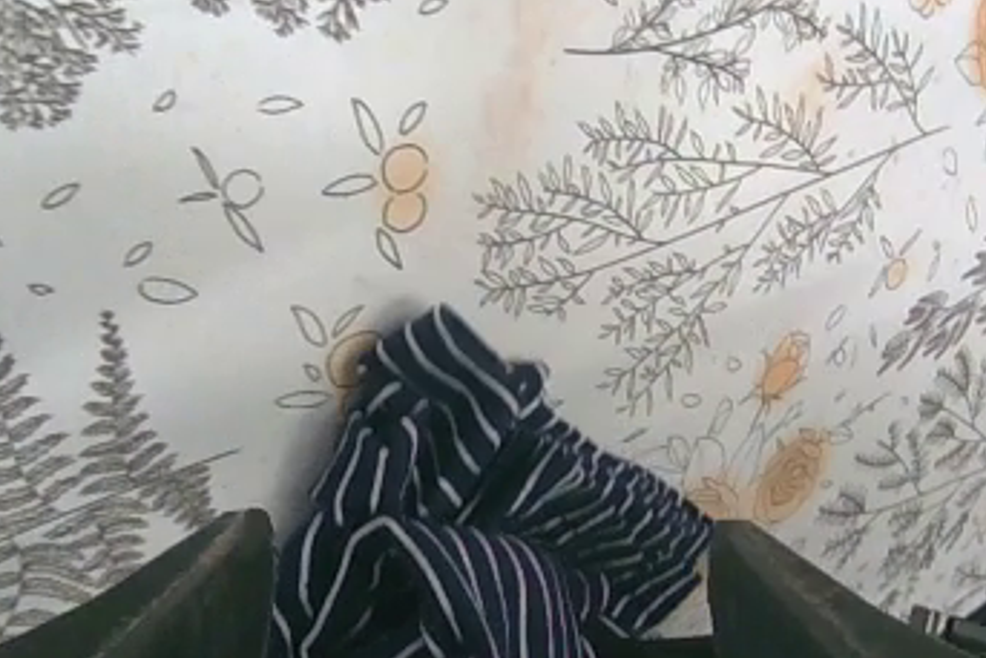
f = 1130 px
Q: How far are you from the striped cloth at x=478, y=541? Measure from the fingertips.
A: 0.066 meters.
